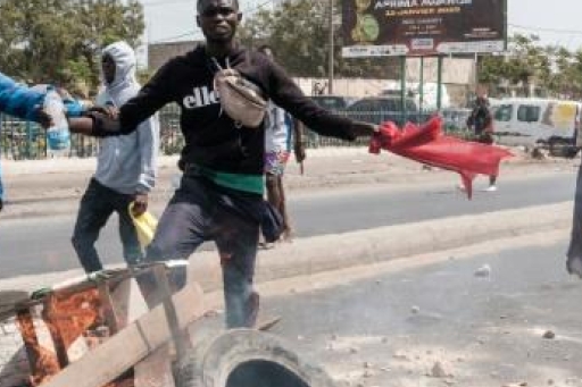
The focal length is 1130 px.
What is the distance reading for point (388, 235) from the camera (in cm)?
1057

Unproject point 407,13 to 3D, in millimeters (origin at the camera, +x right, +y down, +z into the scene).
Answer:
(4198, -6533, 40521)

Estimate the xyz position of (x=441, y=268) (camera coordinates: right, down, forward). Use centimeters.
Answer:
(132, 66, 983)

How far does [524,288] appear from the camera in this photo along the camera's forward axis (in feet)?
28.3

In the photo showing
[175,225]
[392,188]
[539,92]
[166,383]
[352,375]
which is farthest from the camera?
[539,92]

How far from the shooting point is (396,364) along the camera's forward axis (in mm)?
6020

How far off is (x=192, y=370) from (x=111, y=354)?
0.26 metres

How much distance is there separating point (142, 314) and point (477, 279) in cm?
557

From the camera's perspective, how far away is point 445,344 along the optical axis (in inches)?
257

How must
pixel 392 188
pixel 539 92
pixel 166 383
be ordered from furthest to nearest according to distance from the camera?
pixel 539 92 > pixel 392 188 > pixel 166 383

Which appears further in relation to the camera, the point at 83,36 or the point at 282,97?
the point at 83,36

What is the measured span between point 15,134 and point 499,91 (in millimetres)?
31726

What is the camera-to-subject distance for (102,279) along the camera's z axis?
407 cm

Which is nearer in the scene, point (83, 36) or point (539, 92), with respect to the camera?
point (83, 36)

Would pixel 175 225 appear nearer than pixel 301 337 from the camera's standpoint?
Yes

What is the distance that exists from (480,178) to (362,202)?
757 cm

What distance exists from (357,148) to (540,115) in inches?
250

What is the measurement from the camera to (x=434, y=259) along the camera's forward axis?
34.2 feet

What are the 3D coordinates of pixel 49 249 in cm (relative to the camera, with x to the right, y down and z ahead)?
(-234, 54, 1140)

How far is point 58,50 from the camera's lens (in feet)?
125

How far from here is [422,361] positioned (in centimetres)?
609

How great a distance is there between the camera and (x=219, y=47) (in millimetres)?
4781

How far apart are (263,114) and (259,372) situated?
1.15 metres
